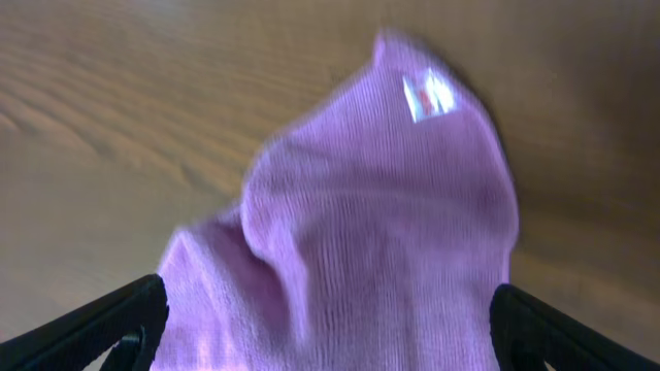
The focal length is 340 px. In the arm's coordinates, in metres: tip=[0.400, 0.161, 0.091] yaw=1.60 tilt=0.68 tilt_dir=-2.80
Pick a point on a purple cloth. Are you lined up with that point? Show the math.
Purple cloth: pixel (337, 277)
Where the gripper would land if lowered straight down: (367, 282)
Error right in the image: about -0.015 m
Error up in the image: about 0.002 m
Image right, in the arm's axes = (cos(yaw), sin(yaw)) = (cos(1.60), sin(1.60)) = (-0.029, 1.000)
Image up, in the arm's axes = (-sin(yaw), cos(yaw)) = (-1.000, -0.029)
Move = error right * image right + error up * image up = -0.015 * (-0.029, 1.000) + 0.002 * (-1.000, -0.029) = (-0.002, -0.015) m
New position = tip + move = (0.400, 0.161) + (-0.002, -0.015) = (0.398, 0.146) m
Distance to move = sqrt((-0.002)^2 + (-0.015)^2) = 0.015 m
Lined up (within 0.02 m)? 0.015 < 0.02, so yes
